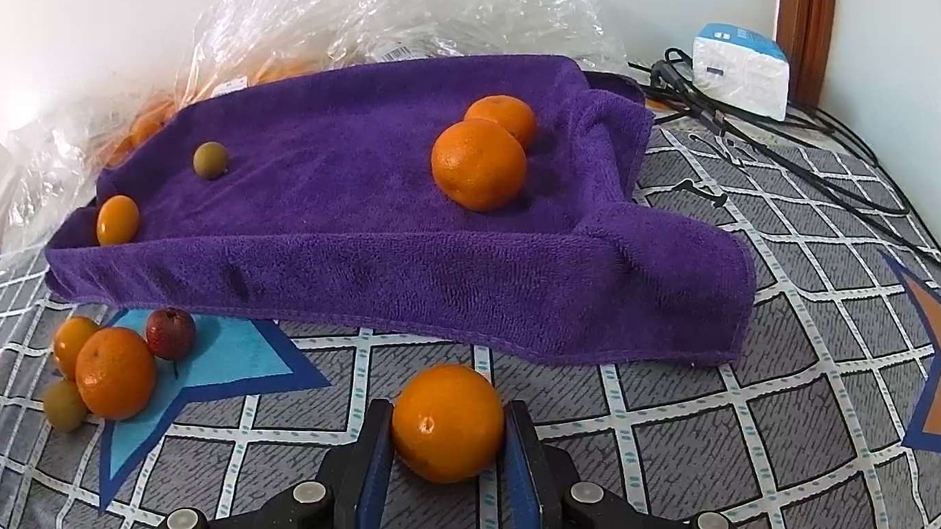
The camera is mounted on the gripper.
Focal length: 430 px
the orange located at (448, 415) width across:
2.8 centimeters
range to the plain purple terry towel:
20.1 centimeters
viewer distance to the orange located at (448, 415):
10.1 centimeters
